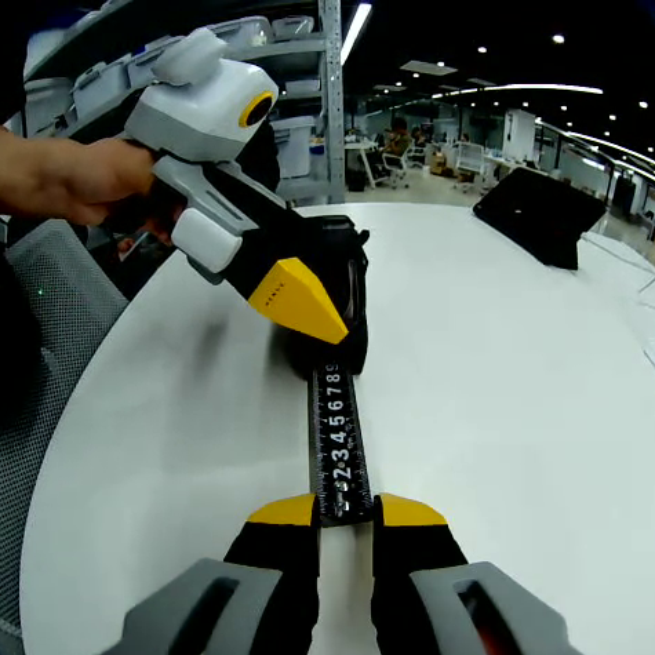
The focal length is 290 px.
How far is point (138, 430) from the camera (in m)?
0.152
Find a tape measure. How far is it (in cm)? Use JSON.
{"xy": [339, 481], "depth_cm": 11.4}
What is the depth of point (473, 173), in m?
3.652
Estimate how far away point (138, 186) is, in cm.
10.4
